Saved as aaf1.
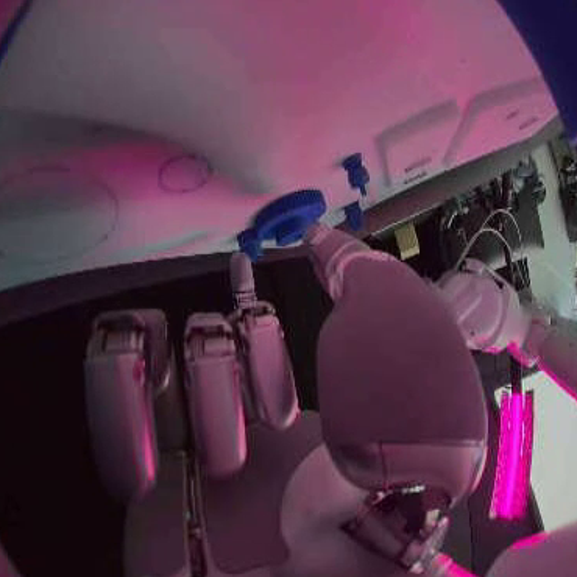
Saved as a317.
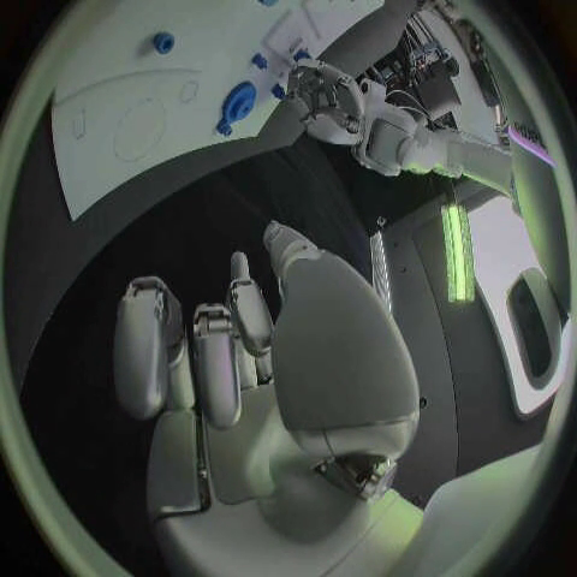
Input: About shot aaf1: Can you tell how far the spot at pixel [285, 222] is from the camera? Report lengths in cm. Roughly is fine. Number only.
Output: 16
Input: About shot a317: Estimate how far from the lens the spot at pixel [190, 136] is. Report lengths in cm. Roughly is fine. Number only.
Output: 17
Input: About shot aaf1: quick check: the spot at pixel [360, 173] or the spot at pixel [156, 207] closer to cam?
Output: spot at pixel [156, 207]
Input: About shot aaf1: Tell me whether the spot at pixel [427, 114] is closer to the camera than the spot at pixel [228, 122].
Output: No.
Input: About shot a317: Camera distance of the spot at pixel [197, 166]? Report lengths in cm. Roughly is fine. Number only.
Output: 27
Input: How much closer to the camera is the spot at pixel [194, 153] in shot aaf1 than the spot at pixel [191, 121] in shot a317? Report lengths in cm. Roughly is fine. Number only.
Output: 8
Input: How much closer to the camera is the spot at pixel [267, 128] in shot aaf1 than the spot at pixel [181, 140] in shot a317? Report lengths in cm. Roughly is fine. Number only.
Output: 9
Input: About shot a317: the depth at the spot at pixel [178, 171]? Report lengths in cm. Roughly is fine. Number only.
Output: 23
